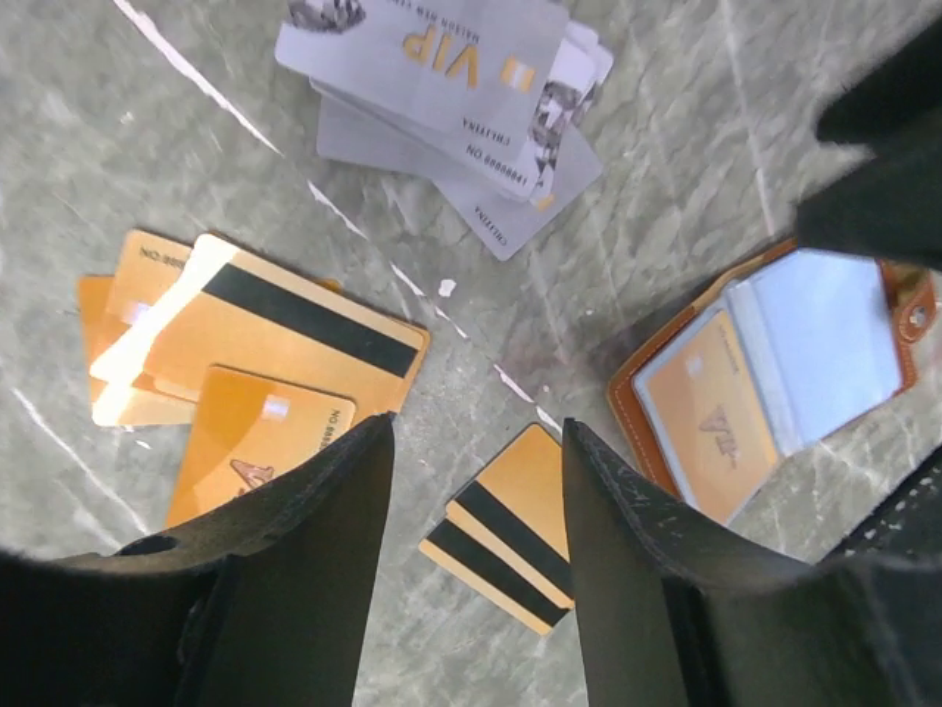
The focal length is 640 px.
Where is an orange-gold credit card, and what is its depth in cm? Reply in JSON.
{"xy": [245, 317], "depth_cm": 22.3}
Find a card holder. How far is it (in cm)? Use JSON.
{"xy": [917, 310], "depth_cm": 28.2}
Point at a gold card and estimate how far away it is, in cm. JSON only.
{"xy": [505, 508], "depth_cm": 27.8}
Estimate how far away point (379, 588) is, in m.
0.275
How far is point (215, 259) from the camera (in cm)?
21.5
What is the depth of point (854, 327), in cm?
28.7
